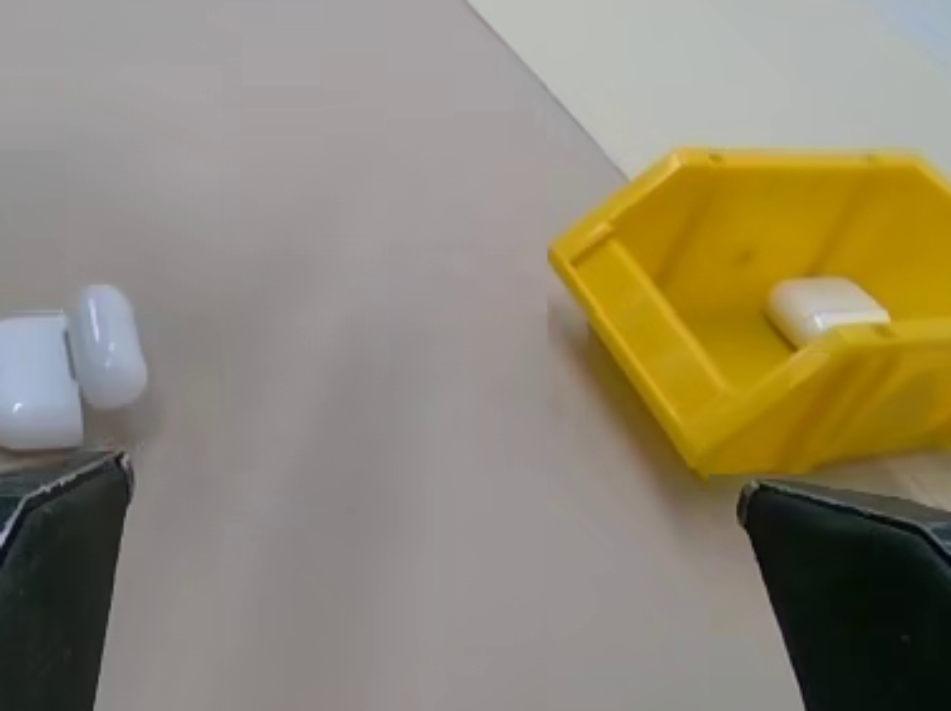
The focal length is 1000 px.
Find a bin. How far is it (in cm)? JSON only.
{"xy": [702, 389], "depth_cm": 33.9}
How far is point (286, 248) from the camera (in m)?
0.410
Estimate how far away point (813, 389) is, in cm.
33.2
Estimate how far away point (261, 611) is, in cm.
28.4
